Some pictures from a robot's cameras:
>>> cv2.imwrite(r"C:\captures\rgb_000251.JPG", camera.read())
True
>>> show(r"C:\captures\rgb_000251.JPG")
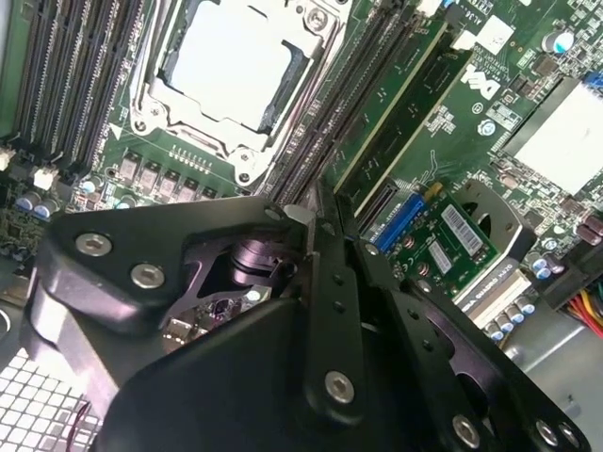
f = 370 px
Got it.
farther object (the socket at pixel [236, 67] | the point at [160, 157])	the point at [160, 157]
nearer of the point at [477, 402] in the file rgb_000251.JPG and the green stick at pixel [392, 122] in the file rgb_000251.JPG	the point at [477, 402] in the file rgb_000251.JPG
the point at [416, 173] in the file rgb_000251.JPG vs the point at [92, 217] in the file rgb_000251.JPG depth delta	12 centimeters
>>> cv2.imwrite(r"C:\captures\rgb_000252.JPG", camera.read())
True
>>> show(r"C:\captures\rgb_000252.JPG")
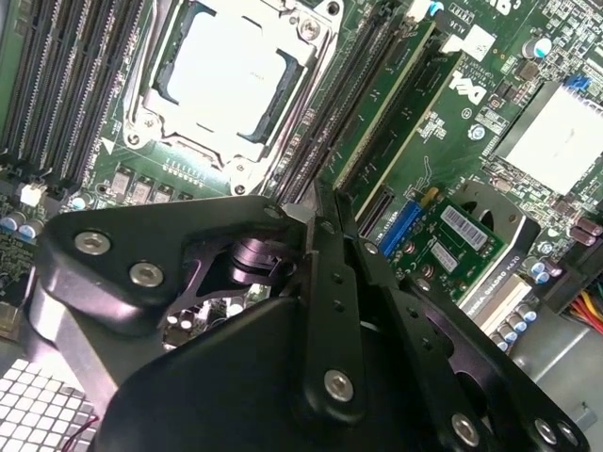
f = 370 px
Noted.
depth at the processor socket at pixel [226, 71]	16 centimeters
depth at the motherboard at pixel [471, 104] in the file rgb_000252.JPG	18 centimeters
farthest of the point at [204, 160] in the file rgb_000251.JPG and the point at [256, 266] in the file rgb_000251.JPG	the point at [204, 160] in the file rgb_000251.JPG
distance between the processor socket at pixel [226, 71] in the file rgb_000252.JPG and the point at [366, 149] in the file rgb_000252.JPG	8 centimeters
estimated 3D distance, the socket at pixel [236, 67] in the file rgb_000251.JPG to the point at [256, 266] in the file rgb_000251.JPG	10 centimeters
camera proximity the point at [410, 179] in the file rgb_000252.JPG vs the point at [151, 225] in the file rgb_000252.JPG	the point at [151, 225] in the file rgb_000252.JPG
